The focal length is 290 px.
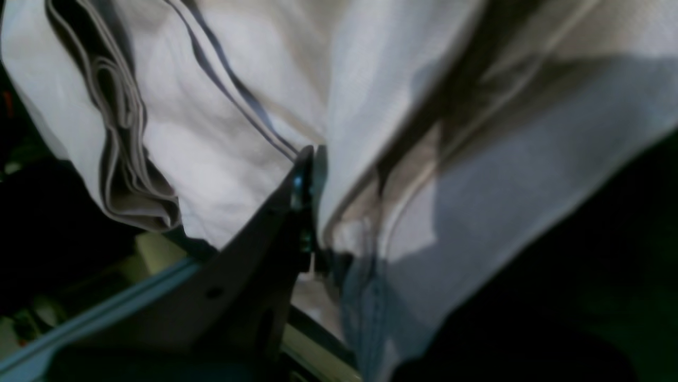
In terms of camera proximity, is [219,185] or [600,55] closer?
[600,55]

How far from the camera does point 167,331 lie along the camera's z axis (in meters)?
0.048

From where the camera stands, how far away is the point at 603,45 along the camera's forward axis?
0.061m

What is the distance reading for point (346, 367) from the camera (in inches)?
6.88

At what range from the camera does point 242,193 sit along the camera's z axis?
0.474 feet

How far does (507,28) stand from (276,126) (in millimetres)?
87

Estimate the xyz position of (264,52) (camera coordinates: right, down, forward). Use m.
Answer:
(-0.029, -0.054, 0.113)

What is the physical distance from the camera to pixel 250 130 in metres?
0.130

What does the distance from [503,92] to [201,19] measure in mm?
120

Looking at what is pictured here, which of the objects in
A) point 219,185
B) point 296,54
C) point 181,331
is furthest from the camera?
point 219,185

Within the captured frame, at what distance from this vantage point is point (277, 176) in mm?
135

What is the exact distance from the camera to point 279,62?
11.2 cm

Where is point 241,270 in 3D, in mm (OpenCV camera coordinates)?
(-21, 17, 63)

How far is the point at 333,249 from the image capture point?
95mm

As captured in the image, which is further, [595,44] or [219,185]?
[219,185]

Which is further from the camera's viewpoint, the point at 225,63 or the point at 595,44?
the point at 225,63

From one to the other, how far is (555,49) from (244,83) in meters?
0.106

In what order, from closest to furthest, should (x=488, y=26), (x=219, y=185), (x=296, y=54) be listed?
(x=488, y=26), (x=296, y=54), (x=219, y=185)

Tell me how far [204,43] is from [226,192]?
6.7cm

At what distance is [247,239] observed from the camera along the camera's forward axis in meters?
0.073

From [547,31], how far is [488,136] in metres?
0.026

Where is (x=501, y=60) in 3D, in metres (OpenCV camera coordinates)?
(0.040, -0.032, 0.072)

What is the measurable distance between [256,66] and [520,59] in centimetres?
9.2
